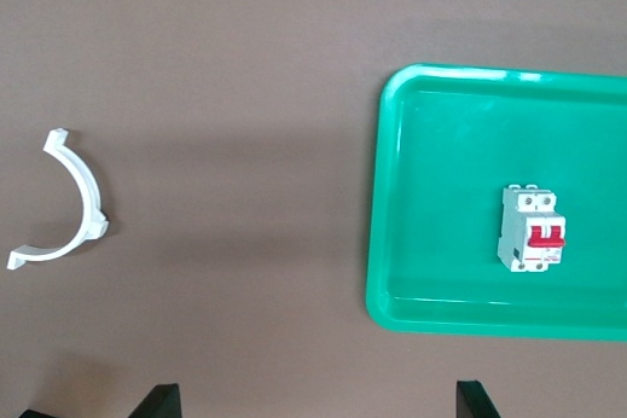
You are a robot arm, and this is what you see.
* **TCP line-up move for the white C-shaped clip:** Left by 9.3 in, then up by 0.7 in.
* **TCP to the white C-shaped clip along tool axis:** 11.7 in.
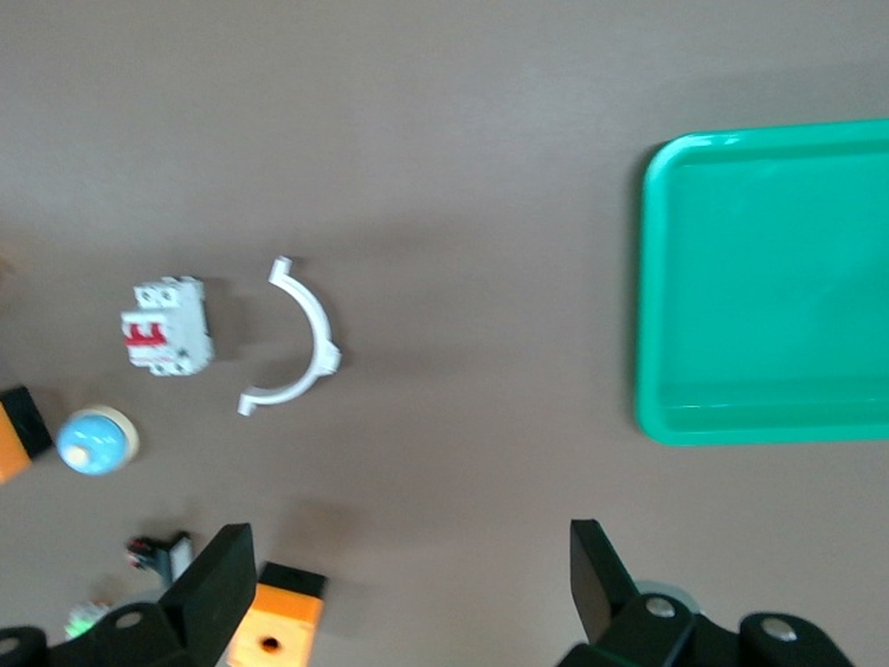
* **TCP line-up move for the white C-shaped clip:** Left by 3.7 in, then up by 0.2 in.
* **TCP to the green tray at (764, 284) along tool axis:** 11.9 in.
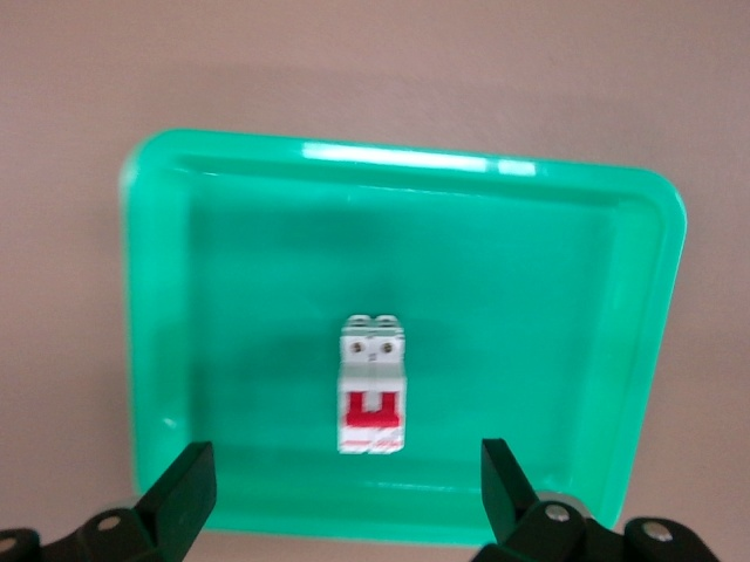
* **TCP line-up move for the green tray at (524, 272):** Right by 4.3 in, then up by 2.0 in.
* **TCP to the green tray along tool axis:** 5.7 in.
